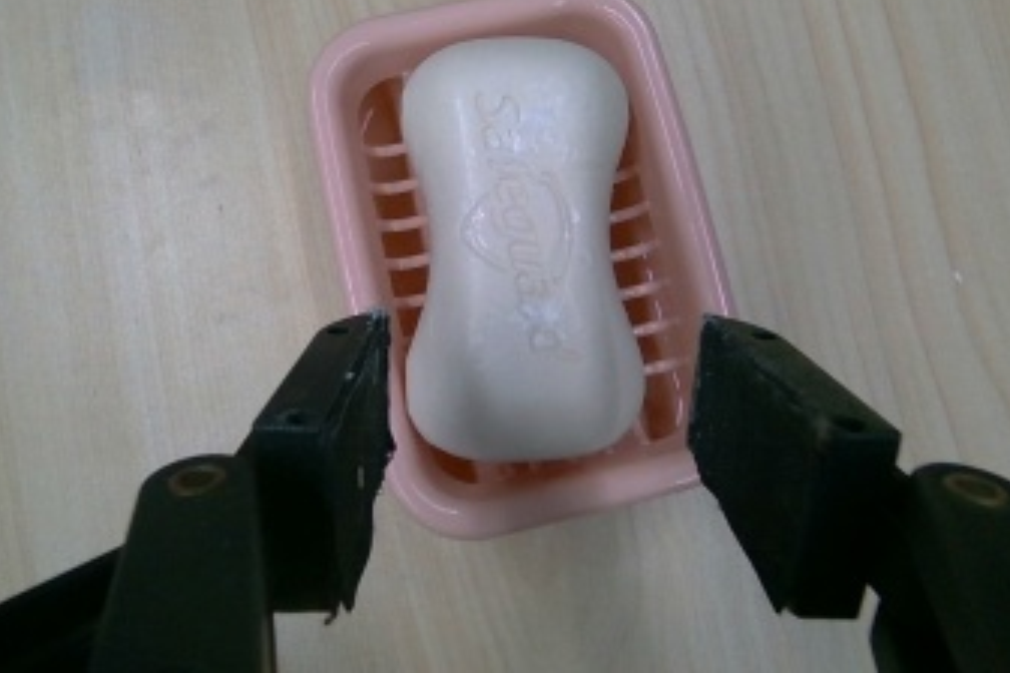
What's the spatial distance between the white soap bar at (524,359) and the pink soap dish at (470,500), in metres? Number only.
0.035
check: width of the pink soap dish < 0.17 metres? (Y/N)
Y
Estimate the actual length of the pink soap dish. [metres] Number only.
0.119
